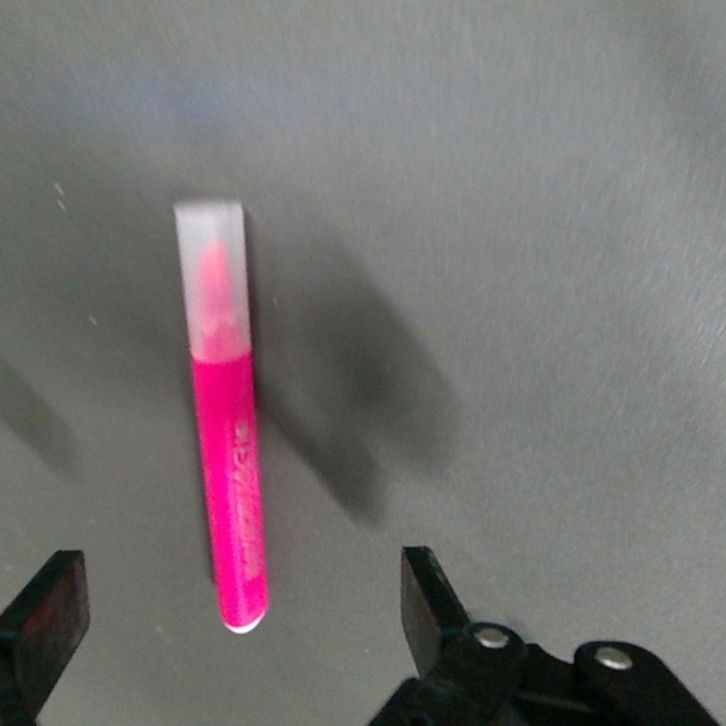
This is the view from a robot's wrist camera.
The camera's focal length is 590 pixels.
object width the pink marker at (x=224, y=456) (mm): 17
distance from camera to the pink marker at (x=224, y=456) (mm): 160
